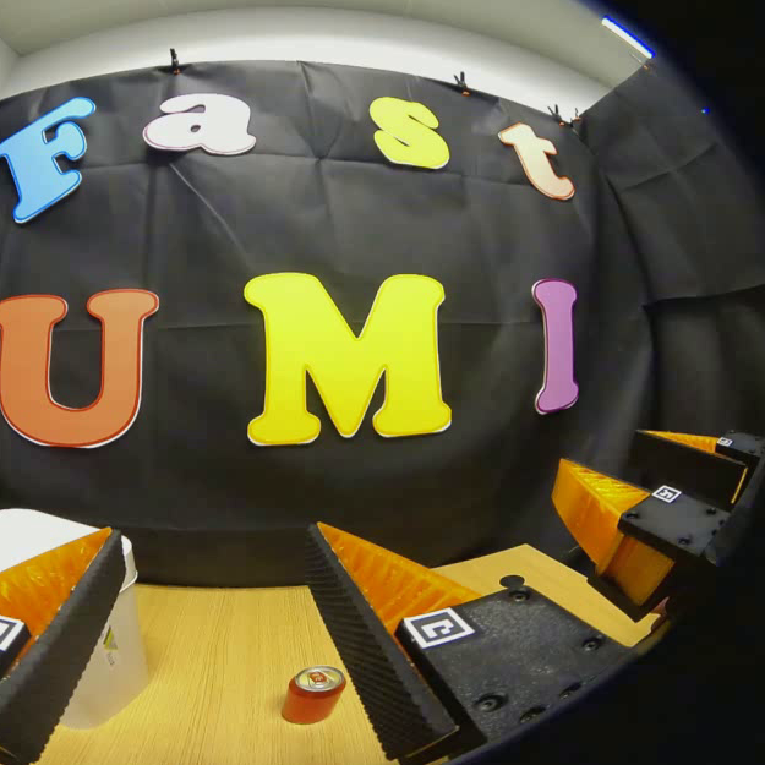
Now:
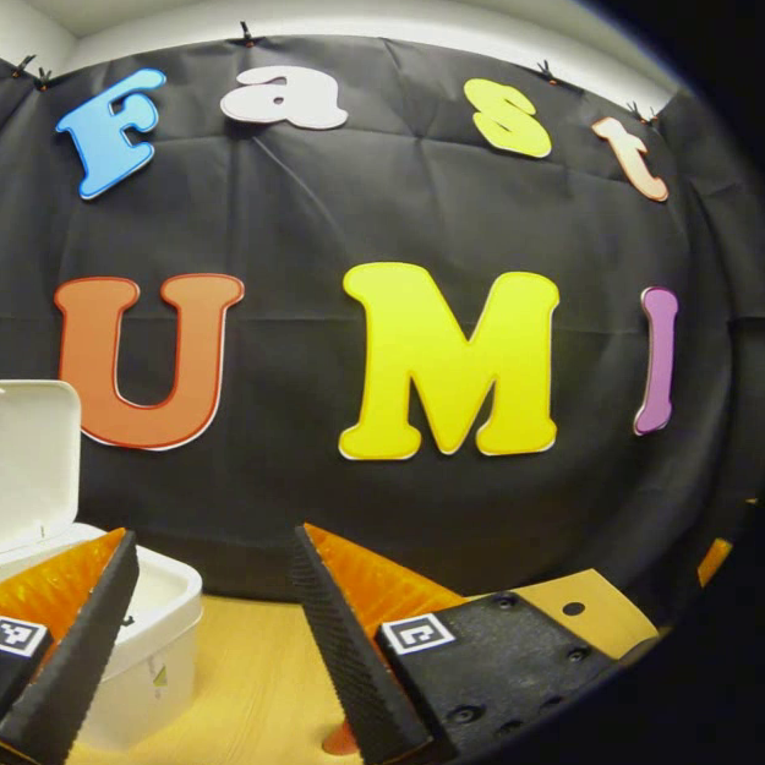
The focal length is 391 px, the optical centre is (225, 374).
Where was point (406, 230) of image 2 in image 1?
[301, 244]
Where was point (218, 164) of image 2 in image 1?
[138, 189]
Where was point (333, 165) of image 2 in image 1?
[238, 188]
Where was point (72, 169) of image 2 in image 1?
[7, 194]
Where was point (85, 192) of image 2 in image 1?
[18, 217]
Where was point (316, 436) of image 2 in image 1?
[228, 427]
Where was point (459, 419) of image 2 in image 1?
[354, 406]
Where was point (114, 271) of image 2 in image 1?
[45, 288]
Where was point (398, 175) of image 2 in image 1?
[296, 194]
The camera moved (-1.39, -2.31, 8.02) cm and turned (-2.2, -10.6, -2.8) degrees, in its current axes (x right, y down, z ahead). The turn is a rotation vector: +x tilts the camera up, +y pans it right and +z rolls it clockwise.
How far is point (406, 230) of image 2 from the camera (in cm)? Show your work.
Match in image 1: (301, 244)
Lens distortion: too large to triangulate
Depth by eye ≈ 50.2 cm
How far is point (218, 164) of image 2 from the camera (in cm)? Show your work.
Match in image 1: (138, 189)
Lens distortion: too large to triangulate
Depth by eye ≈ 58.9 cm
